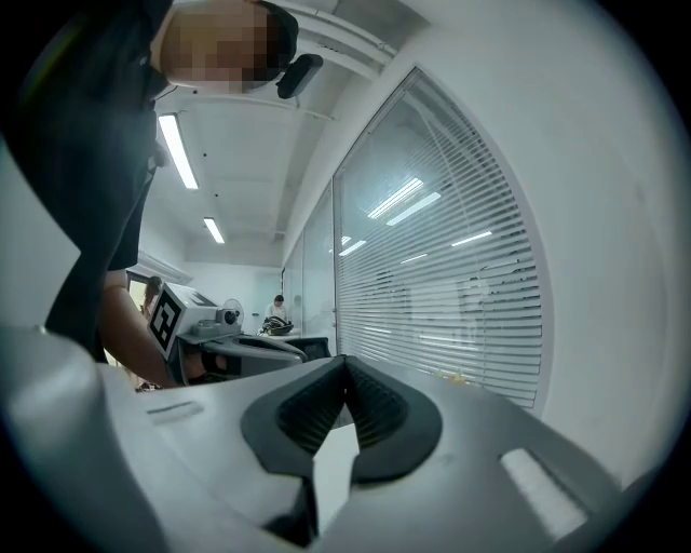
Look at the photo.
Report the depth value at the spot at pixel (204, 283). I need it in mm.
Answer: About 3465 millimetres from the camera.
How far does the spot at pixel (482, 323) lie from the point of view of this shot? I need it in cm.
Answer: 36.9 centimetres from the camera.
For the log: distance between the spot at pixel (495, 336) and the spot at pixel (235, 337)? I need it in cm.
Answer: Roughly 56.1 centimetres.
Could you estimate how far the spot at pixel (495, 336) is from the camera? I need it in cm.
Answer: Around 33.1 centimetres.
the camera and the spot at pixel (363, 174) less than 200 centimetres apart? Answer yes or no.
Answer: Yes
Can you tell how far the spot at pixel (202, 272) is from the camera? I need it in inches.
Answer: Looks like 137.1 inches.
